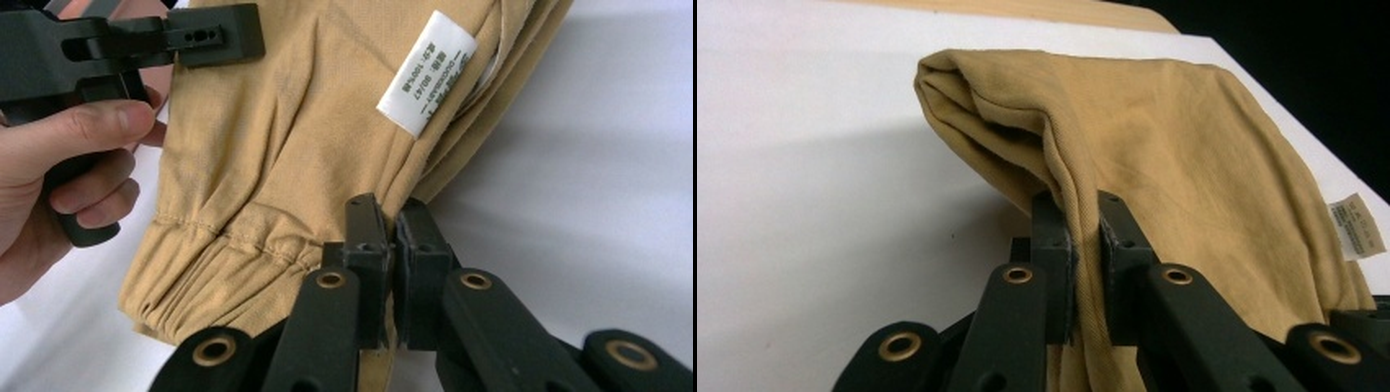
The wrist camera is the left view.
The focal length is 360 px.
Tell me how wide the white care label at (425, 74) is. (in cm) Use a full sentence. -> The width of the white care label at (425, 74) is 1.4 centimetres.
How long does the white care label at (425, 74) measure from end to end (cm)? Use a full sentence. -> The true length of the white care label at (425, 74), not its pixel size, is 2.8 centimetres.
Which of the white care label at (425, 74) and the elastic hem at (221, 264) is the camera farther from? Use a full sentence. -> Of the white care label at (425, 74) and the elastic hem at (221, 264), the camera is farther from the elastic hem.
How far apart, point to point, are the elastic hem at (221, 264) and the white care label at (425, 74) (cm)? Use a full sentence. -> Going straight from the elastic hem at (221, 264) to the white care label at (425, 74) covers 9.7 centimetres.
